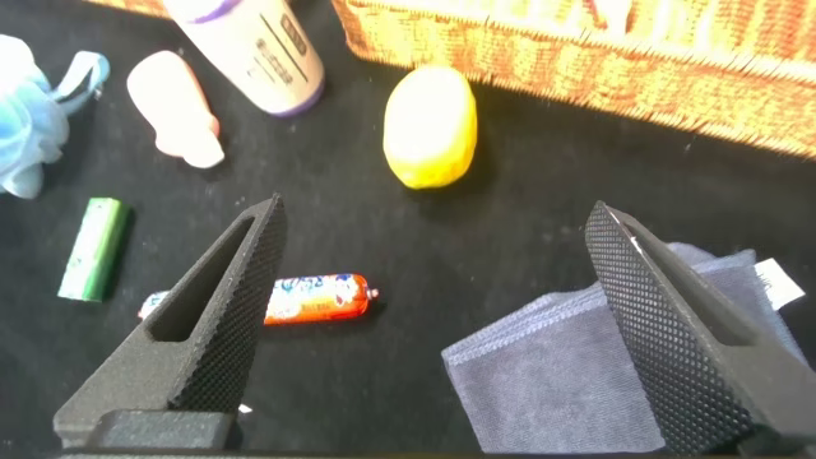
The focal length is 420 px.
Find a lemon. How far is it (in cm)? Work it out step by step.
Pixel: (431, 125)
Endpoints: (430, 65), (430, 188)
Size in the image = 188 − 65 = 123 px
Physical size ≈ 7.9 cm
Distance from the camera = focal length × physical size / size in the image = 420 × 7.9 / 123 = 27.0 cm
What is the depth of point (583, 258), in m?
0.256
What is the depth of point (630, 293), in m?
0.102
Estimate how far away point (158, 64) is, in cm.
34.4
